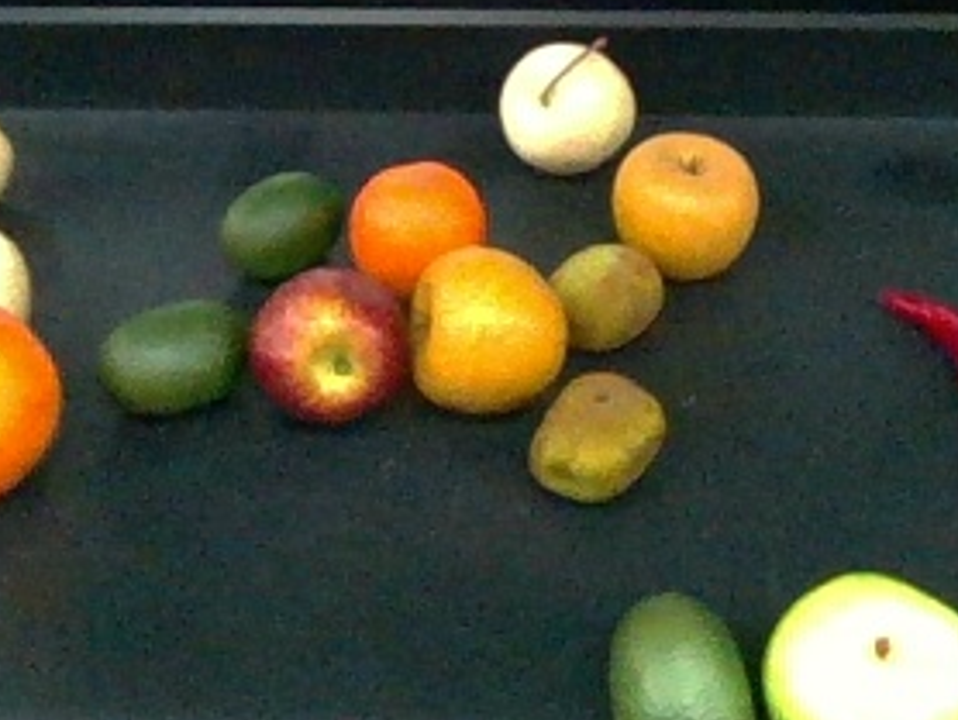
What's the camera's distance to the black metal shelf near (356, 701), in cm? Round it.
~58 cm.

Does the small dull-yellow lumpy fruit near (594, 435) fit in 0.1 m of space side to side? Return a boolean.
True

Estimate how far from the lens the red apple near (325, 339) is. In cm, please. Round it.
~69 cm.

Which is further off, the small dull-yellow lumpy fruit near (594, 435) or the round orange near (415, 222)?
The round orange.

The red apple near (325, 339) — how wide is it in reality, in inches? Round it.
~3 in.

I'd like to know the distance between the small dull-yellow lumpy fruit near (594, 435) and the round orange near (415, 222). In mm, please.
~178 mm.

